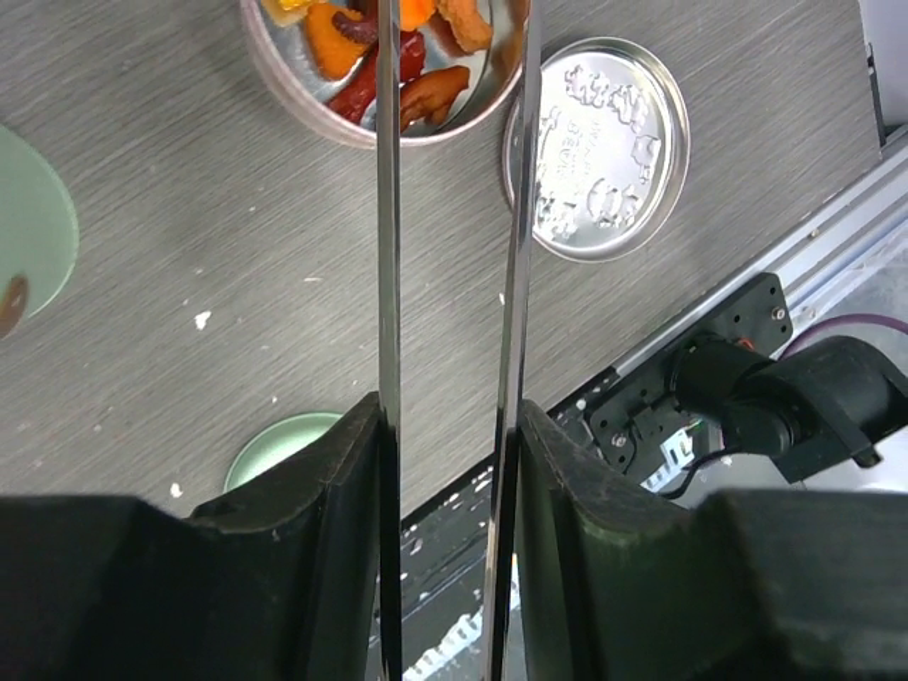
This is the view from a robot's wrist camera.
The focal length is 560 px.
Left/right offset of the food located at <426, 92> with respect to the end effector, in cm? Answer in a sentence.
The horizontal offset in the image from the tool tip to the food located at <426, 92> is 1.4 centimeters left.

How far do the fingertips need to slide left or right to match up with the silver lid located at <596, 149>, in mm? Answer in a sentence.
Lining my fingers up with the silver lid located at <596, 149> takes a sideways move of 95 millimeters right.

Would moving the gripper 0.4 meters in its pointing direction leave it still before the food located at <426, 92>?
No.

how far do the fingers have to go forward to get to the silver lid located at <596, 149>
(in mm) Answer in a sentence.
Moving straight along its axis, the tool tip reaches the level of the silver lid located at <596, 149> after 250 millimeters.

